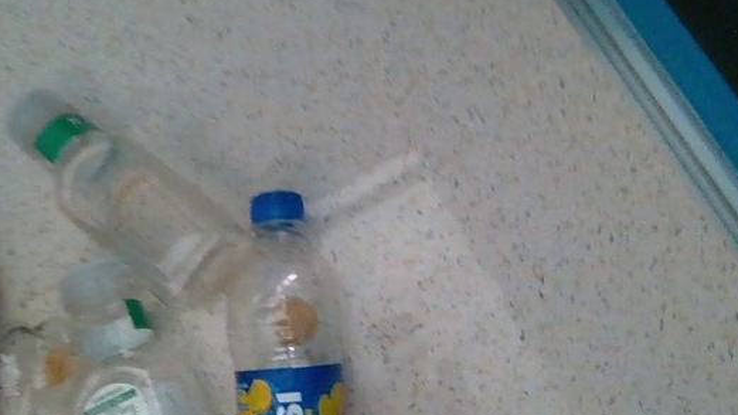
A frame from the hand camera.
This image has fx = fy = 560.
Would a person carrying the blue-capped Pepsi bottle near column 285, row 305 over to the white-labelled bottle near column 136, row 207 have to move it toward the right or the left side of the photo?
left

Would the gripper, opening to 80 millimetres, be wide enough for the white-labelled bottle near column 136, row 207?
yes

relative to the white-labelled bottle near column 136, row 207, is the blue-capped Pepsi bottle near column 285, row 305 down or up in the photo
down

